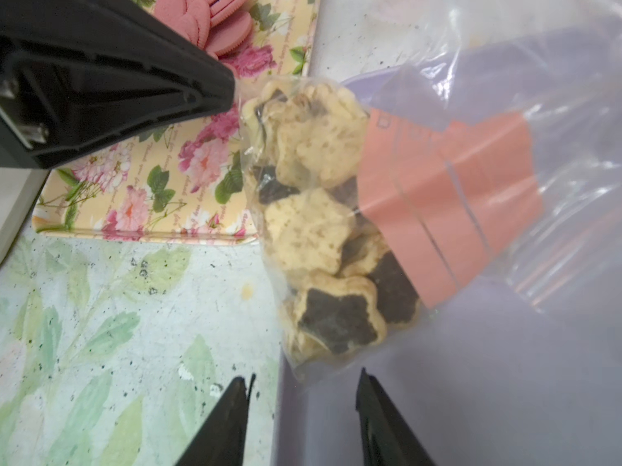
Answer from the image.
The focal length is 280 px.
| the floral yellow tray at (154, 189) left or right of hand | left |
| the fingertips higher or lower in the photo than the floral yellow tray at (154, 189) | lower |
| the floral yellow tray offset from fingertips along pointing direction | 12 centimeters |
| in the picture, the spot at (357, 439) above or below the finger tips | below |
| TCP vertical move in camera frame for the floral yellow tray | up |
